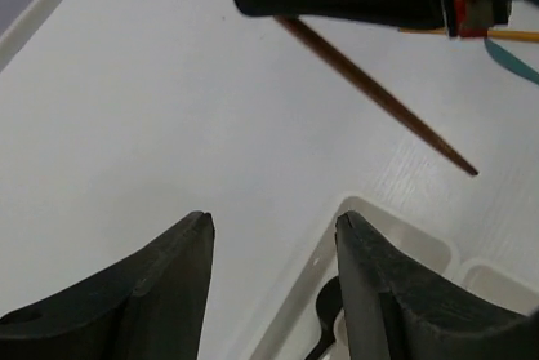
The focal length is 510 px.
**In a left-to-right scan of the image, is the teal spoon seen at (499, 54) met after or before the midpoint?
[A] before
[B] after**
[B] after

**Suppose someone at the camera is told the teal spoon seen at (499, 54) is rightward of the black spoon seen at (328, 303). Were they told the truth?
[A] no
[B] yes**
[B] yes

